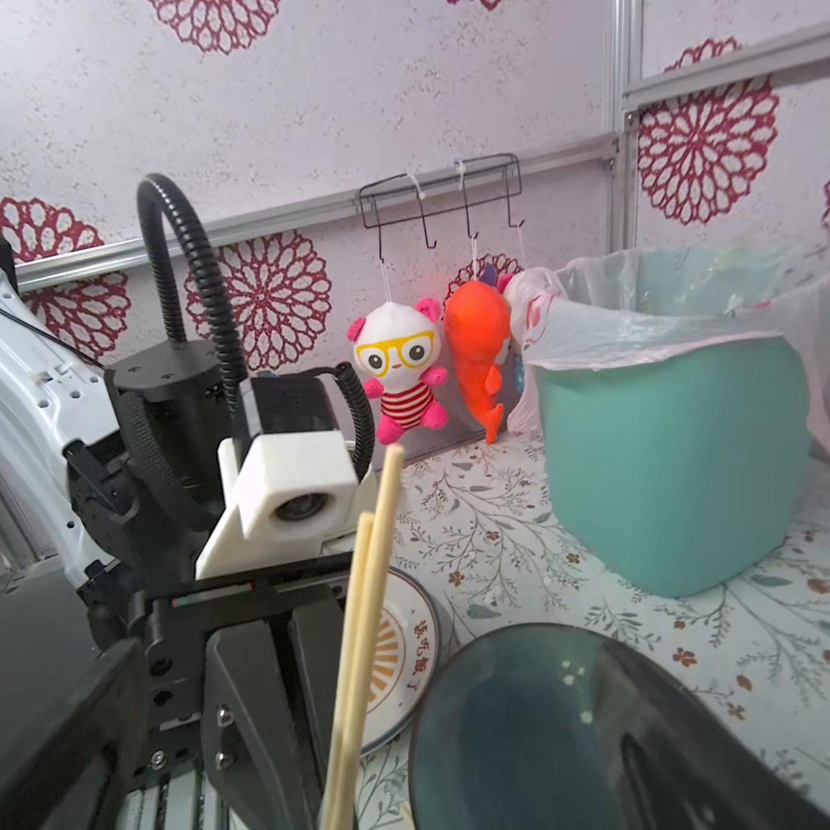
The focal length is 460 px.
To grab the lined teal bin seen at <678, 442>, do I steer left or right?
right
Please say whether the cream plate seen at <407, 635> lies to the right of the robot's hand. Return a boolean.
true
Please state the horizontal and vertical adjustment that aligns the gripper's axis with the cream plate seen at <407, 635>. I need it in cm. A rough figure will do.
right: 3 centimetres and down: 30 centimetres
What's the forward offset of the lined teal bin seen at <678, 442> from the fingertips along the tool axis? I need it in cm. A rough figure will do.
25 centimetres
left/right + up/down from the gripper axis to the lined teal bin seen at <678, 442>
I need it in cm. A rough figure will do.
right: 23 centimetres and down: 9 centimetres
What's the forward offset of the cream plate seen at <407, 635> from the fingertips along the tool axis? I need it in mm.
248 millimetres
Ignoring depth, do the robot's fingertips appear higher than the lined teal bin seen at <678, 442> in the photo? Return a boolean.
false
